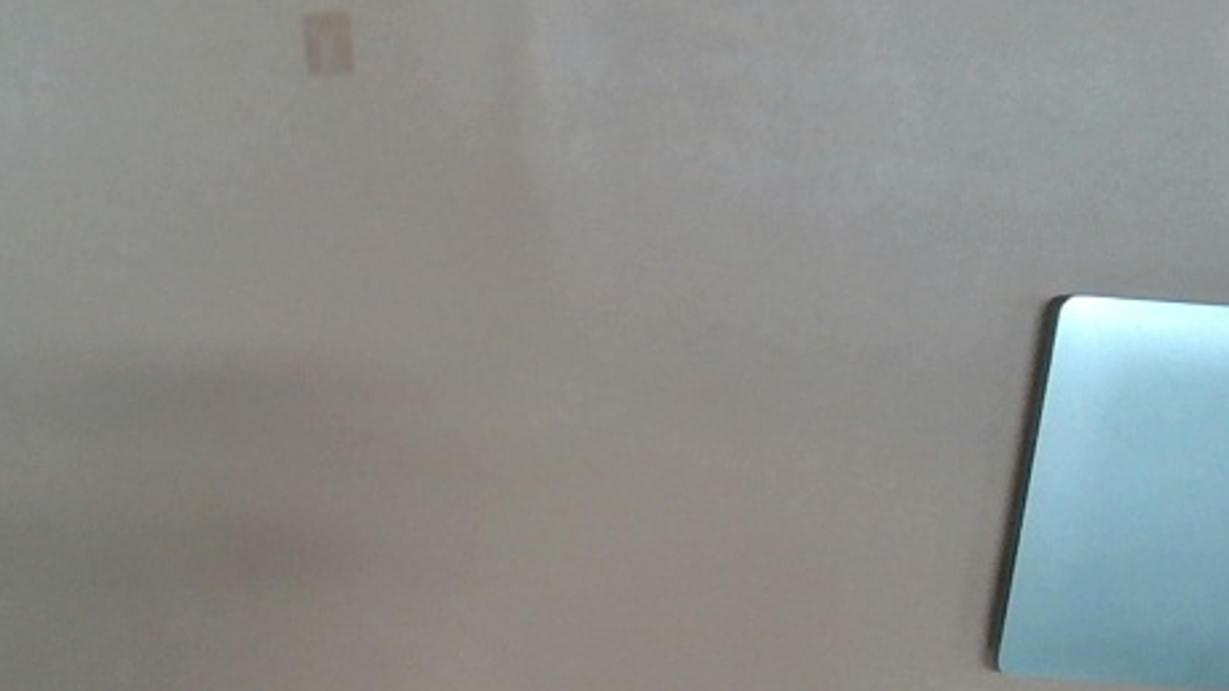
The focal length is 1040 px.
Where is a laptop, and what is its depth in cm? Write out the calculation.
Position in the image: (1187, 547)
Endpoints: (1177, 684), (1204, 305)
Apparent size = sqrt((1204 - 1177)^2 + (684 - 305)^2) = 380 px
Physical size: about 21.0 cm
Depth = focal length * physical size / apparent size = 1040 * 21.0 / 380 = 57.5 cm
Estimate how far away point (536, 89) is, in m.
0.52
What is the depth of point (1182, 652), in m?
0.57
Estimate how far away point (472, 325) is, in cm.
55.0
